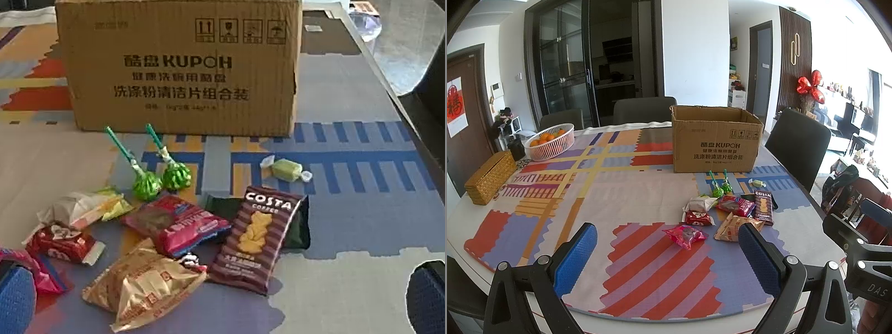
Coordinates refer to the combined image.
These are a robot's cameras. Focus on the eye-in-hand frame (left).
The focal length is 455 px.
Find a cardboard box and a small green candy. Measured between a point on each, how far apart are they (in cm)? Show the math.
Cardboard box: pixel (182, 56), depth ≈ 41.7 cm
Small green candy: pixel (285, 167), depth ≈ 41.1 cm
Offset in the image plane ≈ 13.9 cm
Depth offset = 41.7 − 41.1 = 0.6 cm
Distance = √(offset in the image plane² + depth offset²) = √(13.9² + 0.6²) = 13.9 cm
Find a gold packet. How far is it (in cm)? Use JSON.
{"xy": [142, 284], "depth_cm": 26.6}
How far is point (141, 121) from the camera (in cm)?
46.6
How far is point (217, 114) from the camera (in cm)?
45.4
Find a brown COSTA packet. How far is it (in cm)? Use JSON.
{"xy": [257, 238], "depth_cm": 32.9}
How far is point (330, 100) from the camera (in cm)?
53.0
